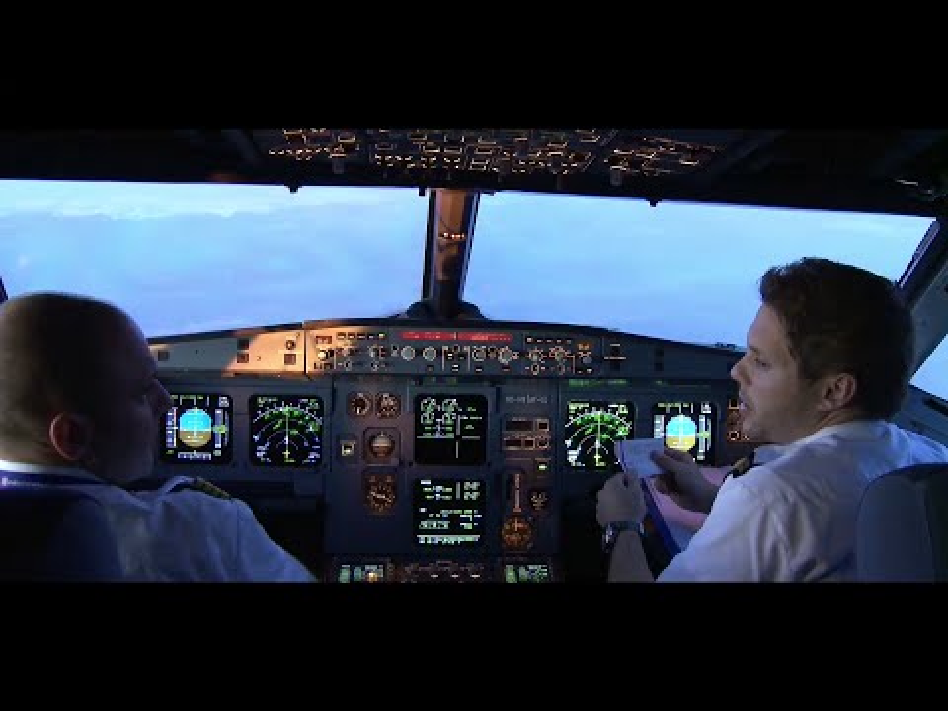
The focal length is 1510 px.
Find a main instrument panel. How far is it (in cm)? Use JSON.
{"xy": [435, 437], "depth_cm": 372.9}
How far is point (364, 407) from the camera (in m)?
3.717
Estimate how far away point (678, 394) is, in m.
3.741
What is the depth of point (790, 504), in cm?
202.8
